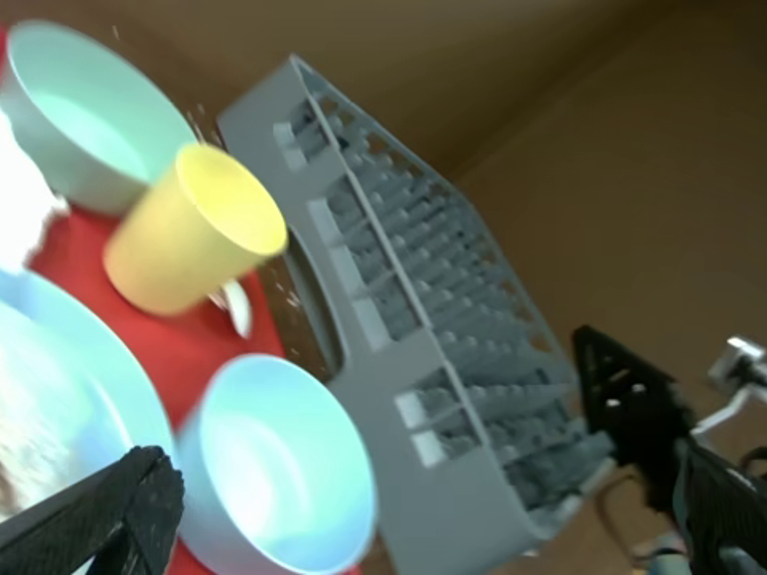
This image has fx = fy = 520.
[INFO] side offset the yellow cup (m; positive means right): -0.114
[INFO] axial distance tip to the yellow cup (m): 0.175
